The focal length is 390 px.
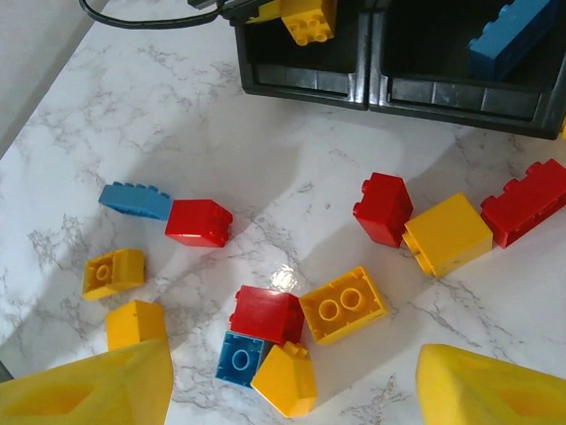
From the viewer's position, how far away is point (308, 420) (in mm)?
247

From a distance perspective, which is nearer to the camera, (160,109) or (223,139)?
(223,139)

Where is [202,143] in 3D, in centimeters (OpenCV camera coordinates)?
(-7.8, -6.7, 38.4)

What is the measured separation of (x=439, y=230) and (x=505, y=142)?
0.089m

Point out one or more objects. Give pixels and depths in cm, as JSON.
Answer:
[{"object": "yellow brick", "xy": [310, 22], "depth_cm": 29.2}]

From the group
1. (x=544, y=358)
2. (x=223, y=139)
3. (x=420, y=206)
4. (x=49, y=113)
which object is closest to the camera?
(x=544, y=358)

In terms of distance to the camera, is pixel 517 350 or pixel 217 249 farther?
pixel 217 249

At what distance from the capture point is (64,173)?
46.7 cm

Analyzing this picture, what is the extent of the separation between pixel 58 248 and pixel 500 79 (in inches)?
17.40

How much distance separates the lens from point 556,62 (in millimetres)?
260

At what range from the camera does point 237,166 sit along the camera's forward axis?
0.353 m

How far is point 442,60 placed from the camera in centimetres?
29.8

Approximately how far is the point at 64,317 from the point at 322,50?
352 millimetres

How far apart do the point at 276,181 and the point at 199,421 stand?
19.1 centimetres

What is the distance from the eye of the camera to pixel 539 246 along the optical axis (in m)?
0.227

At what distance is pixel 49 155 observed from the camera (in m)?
0.496

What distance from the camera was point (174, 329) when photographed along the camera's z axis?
317 mm

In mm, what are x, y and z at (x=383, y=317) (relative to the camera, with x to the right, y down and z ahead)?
(66, 68, 251)
